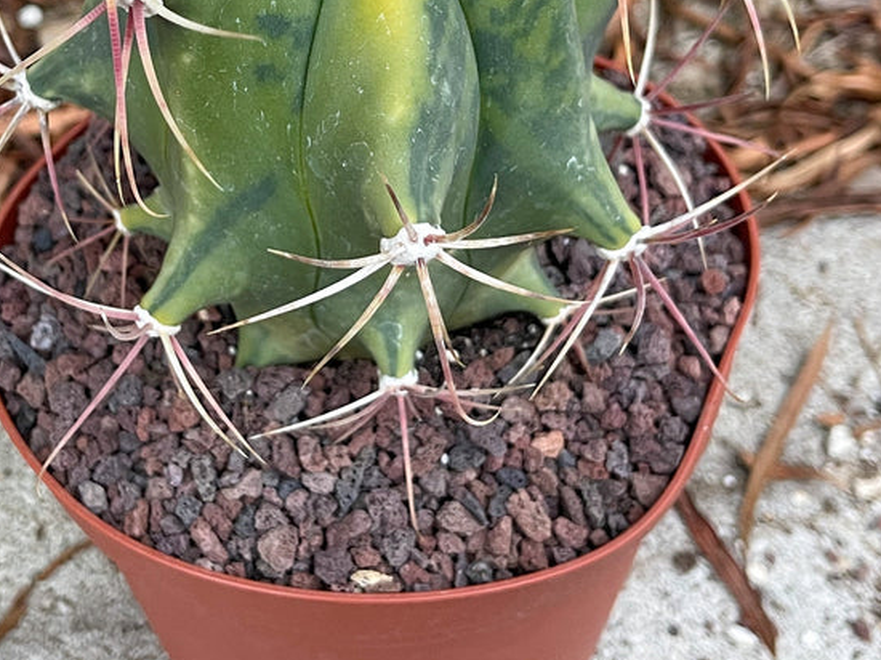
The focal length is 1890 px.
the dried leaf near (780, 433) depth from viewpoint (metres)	0.451
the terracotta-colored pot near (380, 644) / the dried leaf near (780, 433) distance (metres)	0.150
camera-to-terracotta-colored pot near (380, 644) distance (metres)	0.340
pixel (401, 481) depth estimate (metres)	0.348
